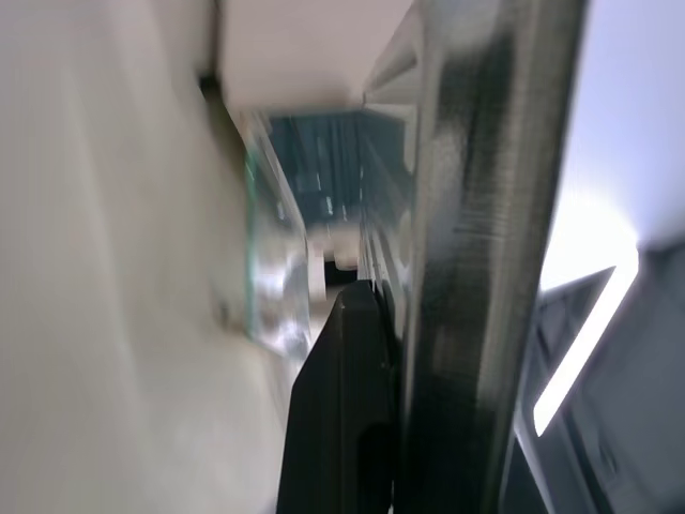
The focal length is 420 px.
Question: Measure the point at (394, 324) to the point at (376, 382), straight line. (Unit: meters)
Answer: 0.010 meters.

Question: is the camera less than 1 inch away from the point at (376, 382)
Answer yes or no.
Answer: No.

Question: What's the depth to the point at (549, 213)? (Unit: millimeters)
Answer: 49 millimeters.

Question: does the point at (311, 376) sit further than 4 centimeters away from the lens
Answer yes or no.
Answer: Yes.

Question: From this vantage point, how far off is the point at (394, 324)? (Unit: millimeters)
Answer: 66 millimeters.

